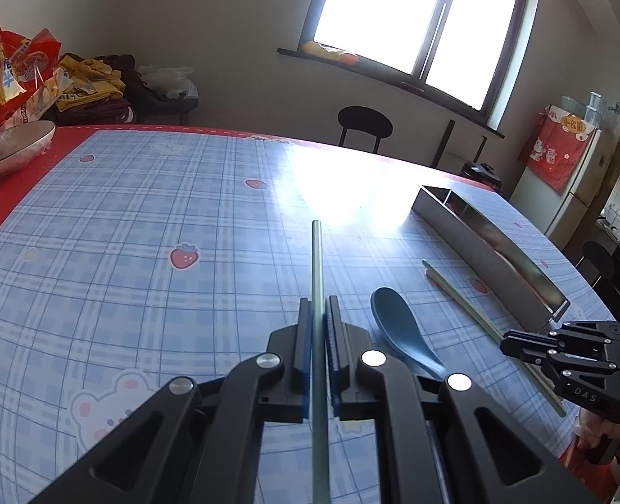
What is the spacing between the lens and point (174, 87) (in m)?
0.749

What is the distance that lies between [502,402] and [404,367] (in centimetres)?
19.0

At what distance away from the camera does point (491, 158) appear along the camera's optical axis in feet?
5.168

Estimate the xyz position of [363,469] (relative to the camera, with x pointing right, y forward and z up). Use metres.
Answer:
(0.029, 0.122, -0.126)

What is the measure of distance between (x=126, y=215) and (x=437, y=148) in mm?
1644

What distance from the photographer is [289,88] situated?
106.5cm

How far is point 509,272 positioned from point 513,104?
1.868m

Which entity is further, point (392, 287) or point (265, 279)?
point (392, 287)

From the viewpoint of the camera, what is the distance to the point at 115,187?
0.864ft

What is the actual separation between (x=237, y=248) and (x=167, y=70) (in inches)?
36.27

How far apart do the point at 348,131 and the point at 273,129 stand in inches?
13.97

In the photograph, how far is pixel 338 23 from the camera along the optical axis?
996mm

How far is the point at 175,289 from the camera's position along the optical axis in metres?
0.190

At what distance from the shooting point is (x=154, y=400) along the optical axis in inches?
2.31

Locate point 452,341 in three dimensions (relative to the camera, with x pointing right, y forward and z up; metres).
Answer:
(0.126, 0.216, -0.081)

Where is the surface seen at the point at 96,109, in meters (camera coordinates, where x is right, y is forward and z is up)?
(-0.525, 0.457, 0.338)

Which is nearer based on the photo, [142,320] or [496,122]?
[142,320]

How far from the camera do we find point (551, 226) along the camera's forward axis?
1329 millimetres

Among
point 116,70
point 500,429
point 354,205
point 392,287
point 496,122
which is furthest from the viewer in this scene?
point 496,122

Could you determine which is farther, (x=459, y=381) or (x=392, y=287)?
(x=392, y=287)

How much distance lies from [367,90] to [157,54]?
97.8 centimetres

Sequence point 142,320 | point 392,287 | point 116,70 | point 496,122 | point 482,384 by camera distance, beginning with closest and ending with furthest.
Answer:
point 142,320 < point 482,384 < point 392,287 < point 116,70 < point 496,122

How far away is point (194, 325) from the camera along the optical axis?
0.172 meters
